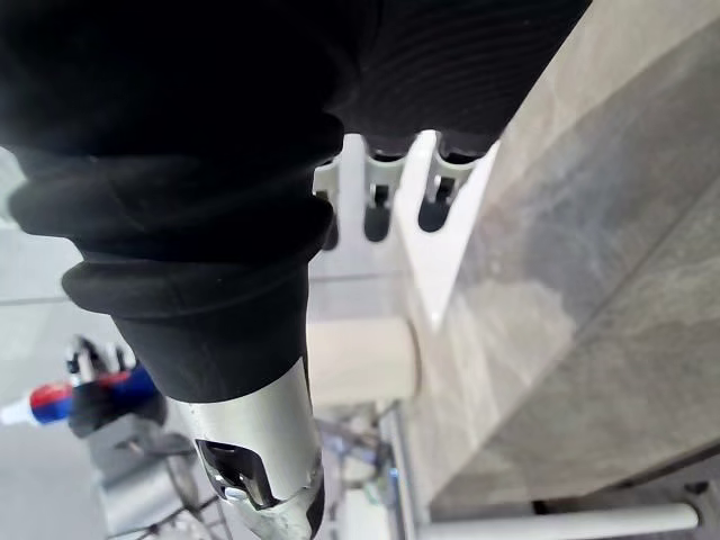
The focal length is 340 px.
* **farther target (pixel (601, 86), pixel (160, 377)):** Pixel (601, 86)
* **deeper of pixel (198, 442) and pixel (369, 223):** Pixel (369, 223)
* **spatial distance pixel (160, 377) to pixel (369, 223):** 12.1 cm
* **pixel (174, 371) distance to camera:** 6.6 cm
